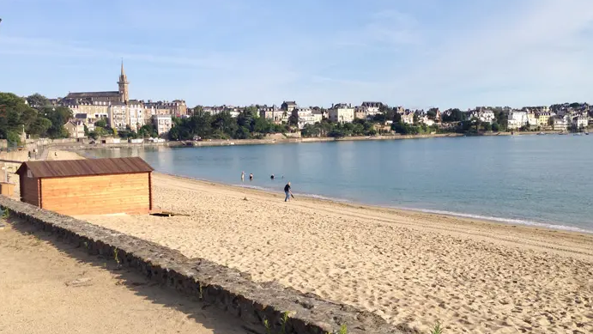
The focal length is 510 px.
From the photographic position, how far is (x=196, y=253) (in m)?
13.0

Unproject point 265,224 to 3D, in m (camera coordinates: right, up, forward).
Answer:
(-1.22, -2.28, 20.16)

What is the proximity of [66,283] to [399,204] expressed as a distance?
27883 mm

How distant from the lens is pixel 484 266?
1374 cm

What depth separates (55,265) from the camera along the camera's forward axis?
8523mm

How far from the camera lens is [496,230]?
22.5 meters

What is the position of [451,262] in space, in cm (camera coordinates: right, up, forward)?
(431, -264, 1413)

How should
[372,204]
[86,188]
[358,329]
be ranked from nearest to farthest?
[358,329] → [86,188] → [372,204]

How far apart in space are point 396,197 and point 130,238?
98.2ft

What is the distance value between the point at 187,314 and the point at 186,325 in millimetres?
324

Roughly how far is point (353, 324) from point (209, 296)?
214 centimetres

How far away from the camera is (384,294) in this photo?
9704 millimetres

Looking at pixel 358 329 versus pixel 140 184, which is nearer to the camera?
pixel 358 329

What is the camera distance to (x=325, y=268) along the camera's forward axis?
1209 cm

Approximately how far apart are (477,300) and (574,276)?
16.0 feet

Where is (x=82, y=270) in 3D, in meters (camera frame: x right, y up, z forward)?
(-3.43, -1.67, 8.19)

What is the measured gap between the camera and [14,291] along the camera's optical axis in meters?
7.27

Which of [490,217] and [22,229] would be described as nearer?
[22,229]

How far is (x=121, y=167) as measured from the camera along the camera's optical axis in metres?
18.2

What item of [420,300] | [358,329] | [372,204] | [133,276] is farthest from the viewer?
[372,204]

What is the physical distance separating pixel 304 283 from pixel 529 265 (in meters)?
7.40

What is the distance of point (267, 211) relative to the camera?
25.2 m

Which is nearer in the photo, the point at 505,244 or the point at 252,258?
the point at 252,258
